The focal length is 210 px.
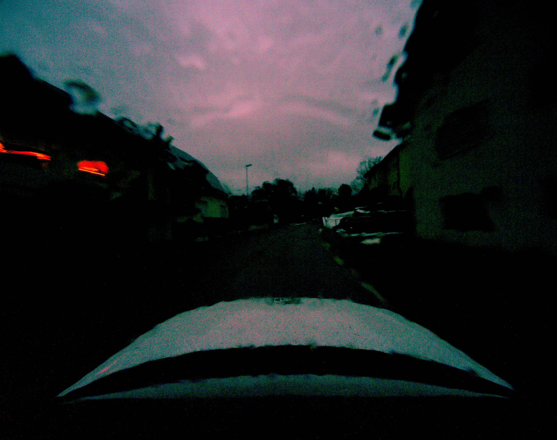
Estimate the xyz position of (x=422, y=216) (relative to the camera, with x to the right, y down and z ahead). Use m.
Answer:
(5.93, -0.09, 8.80)

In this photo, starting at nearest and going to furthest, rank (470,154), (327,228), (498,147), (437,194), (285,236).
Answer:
(498,147) → (470,154) → (437,194) → (285,236) → (327,228)

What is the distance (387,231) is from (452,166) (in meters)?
9.82

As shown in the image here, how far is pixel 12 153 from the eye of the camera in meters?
7.06

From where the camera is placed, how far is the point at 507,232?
5500mm

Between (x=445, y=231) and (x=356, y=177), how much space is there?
3876mm

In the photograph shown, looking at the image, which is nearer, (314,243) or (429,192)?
(429,192)

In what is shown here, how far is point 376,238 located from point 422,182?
3.91 m

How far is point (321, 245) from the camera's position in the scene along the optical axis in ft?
37.2

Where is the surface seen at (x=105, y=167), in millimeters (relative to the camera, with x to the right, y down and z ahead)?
(-9016, -2566, 10597)

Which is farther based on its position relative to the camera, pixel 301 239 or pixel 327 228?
pixel 327 228

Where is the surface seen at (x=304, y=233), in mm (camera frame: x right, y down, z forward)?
(2038, 1369, 19537)

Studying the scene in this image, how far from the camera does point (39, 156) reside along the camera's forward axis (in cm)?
782

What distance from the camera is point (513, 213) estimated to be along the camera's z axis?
5.32 meters

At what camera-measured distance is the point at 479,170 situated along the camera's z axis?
6.21 meters

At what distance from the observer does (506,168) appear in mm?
5449

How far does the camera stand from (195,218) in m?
16.3

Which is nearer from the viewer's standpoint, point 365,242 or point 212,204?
point 365,242

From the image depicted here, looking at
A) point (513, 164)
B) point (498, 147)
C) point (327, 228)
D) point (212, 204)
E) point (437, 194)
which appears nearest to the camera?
point (513, 164)

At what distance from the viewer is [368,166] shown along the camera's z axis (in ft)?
29.7

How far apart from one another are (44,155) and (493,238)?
15.2 m

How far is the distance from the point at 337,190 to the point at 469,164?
4705 centimetres

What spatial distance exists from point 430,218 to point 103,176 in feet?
50.6
